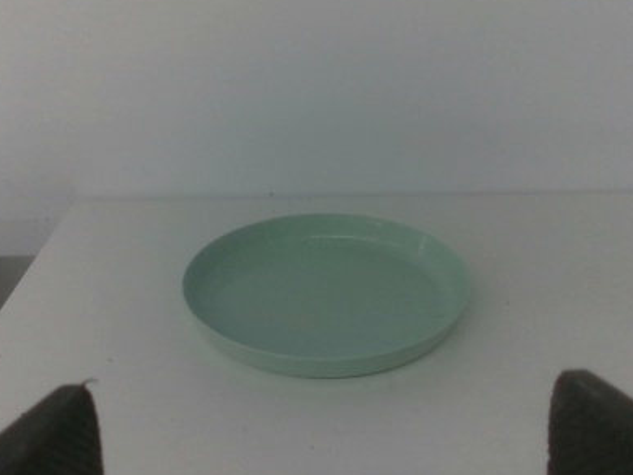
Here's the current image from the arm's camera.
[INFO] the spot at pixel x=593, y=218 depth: 58 centimetres.
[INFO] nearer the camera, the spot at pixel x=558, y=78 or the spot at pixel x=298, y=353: The spot at pixel x=298, y=353.
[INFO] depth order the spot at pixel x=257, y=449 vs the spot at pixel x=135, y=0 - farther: The spot at pixel x=135, y=0.
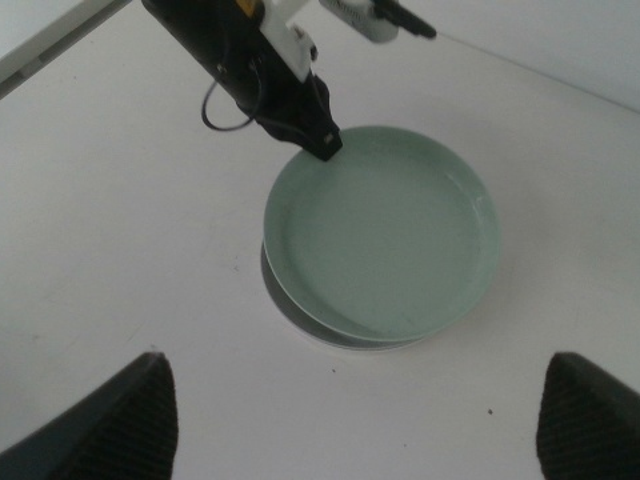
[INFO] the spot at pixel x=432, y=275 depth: 48 centimetres.
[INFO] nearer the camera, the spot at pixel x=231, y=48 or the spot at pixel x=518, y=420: The spot at pixel x=231, y=48.
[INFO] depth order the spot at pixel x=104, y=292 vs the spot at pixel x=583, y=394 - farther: The spot at pixel x=104, y=292.
